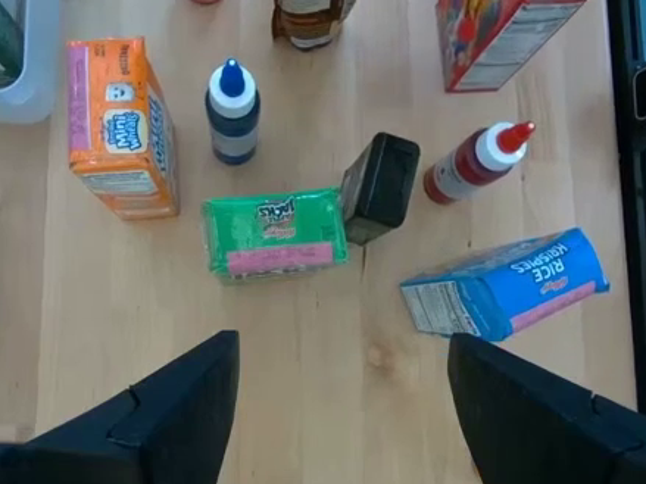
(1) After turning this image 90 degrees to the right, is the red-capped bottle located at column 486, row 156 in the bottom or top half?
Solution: bottom
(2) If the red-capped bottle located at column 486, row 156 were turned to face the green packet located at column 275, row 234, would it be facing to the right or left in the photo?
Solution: left
